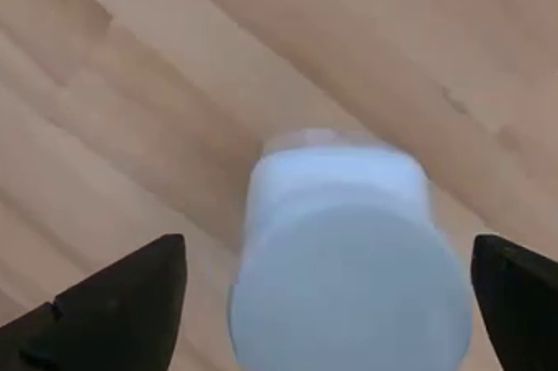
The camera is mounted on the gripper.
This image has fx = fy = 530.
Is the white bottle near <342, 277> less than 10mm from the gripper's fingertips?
Nope
